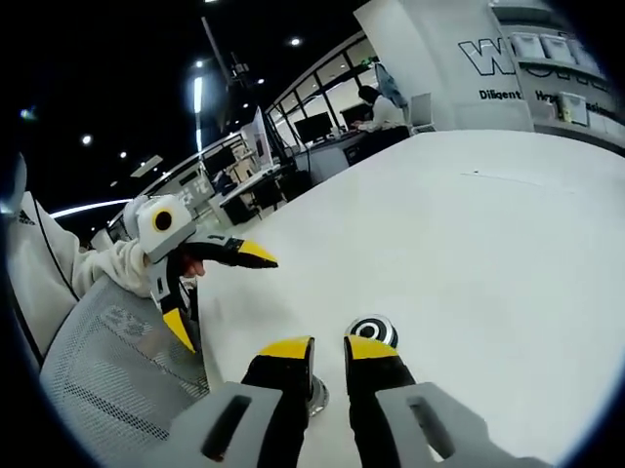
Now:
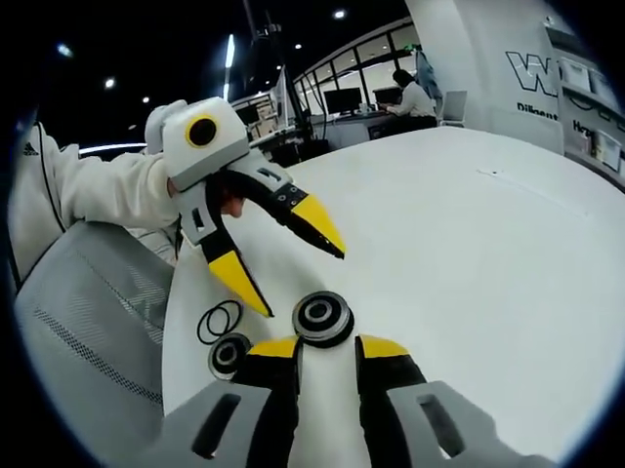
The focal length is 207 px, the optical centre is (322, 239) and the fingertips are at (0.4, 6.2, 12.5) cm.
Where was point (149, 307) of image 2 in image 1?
[178, 363]
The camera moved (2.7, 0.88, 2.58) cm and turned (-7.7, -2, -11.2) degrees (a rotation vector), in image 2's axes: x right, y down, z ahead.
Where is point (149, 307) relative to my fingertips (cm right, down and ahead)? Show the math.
In image 1: (178, 363)
Lens distortion: too large to triangulate
Depth by eye ≈ 20.0 cm
Right of the camera ≈ -23.7 cm
Down from the camera ≈ 9.4 cm
From the fingertips = (right, down, depth) - fingertips = (-23.7, 9.4, 20.0) - (0.4, 6.2, 12.5) = (-24.1, 3.2, 7.5) cm
Between the fingers? no
